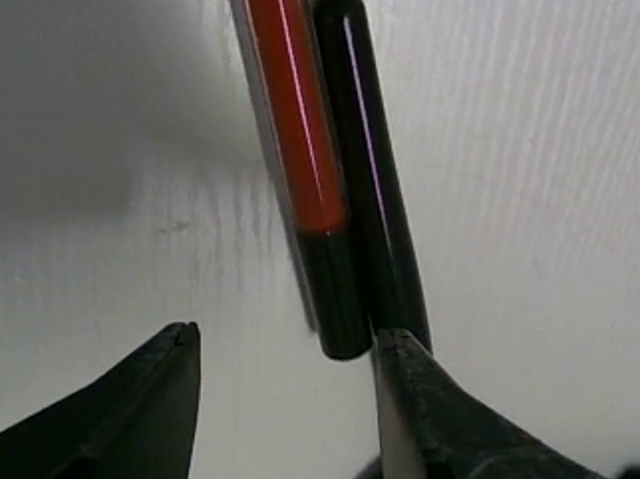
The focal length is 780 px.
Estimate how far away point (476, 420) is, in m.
0.096
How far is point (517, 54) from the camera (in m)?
0.180
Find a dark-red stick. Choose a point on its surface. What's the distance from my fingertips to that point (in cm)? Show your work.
Where the fingertips would meet: pixel (284, 343), depth ≈ 14.9 cm
Dark-red stick: pixel (291, 110), depth ≈ 16.1 cm
Forward = object depth − fingertip depth = 16.1 − 14.9 = 1.2 cm
Right of the fingertips ≈ 0.1 cm
Down from the fingertips ≈ -4.7 cm
Straight-line distance = √(forward² + right² + down²) = √(1.2² + 0.1² + (-4.7)²) = 4.9 cm
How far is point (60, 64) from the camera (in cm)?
15.3
